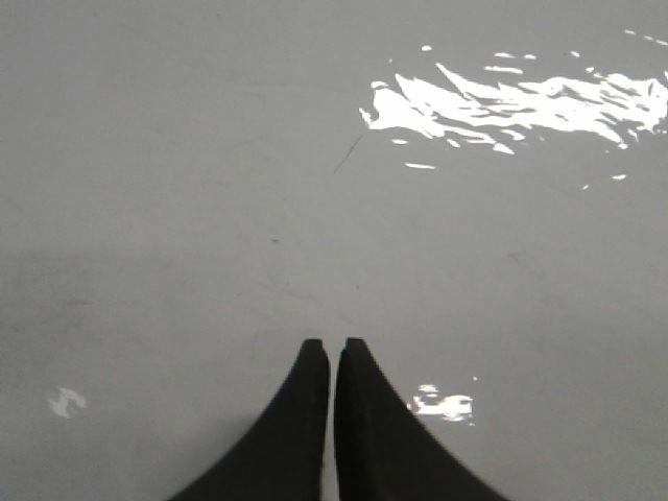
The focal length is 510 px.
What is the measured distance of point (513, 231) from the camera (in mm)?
171

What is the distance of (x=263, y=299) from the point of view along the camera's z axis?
163 millimetres

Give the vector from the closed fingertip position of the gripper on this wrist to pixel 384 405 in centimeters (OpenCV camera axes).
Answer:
(0.9, -0.4, -3.2)

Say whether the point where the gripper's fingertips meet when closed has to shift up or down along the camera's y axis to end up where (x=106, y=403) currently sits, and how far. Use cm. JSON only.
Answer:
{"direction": "down", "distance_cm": 1.8}

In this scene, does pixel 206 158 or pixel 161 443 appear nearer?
pixel 161 443

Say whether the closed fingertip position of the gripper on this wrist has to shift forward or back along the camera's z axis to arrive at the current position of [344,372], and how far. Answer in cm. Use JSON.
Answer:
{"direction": "back", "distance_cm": 2.0}

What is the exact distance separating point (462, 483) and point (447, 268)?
0.348ft

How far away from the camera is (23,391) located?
0.154 meters

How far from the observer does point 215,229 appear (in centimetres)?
16.8

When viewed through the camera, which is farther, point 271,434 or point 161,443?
point 161,443

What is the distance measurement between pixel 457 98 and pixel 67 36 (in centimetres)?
13.9

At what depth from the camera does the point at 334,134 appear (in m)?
0.177

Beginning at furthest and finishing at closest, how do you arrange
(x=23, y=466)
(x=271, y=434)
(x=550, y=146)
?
(x=550, y=146), (x=23, y=466), (x=271, y=434)

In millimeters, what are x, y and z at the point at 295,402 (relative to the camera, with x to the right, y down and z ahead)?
(-6, 28, 85)

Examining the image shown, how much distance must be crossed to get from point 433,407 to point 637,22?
157mm

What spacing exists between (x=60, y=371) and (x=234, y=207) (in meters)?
0.071

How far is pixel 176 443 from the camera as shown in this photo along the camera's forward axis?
0.153 metres

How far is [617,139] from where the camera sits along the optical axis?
0.590ft

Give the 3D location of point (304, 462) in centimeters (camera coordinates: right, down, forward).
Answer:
(-0.4, 3.1, 6.8)

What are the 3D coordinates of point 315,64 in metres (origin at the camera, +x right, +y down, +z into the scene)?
(-0.007, -0.059, 0.183)

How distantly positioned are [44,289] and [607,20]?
21.5 cm

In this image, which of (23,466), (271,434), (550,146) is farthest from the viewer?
(550,146)

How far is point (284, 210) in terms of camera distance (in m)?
0.171

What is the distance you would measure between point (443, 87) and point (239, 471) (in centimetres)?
15.1

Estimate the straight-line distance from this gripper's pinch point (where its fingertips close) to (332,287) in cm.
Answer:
5.0

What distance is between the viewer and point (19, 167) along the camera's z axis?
0.562ft
